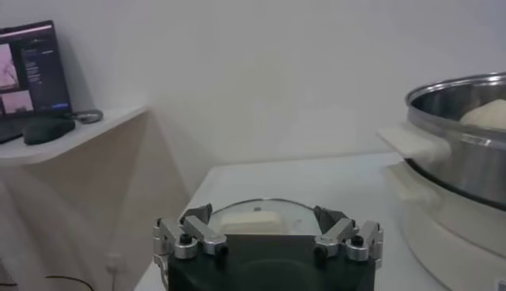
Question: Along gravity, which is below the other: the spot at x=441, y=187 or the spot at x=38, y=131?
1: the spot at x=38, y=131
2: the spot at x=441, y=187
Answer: 2

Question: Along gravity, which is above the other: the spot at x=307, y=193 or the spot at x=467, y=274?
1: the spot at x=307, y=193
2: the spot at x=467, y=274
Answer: 2

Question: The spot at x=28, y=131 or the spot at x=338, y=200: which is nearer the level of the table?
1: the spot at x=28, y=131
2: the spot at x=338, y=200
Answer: 2

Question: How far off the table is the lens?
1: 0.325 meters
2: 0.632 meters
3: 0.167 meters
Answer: 1

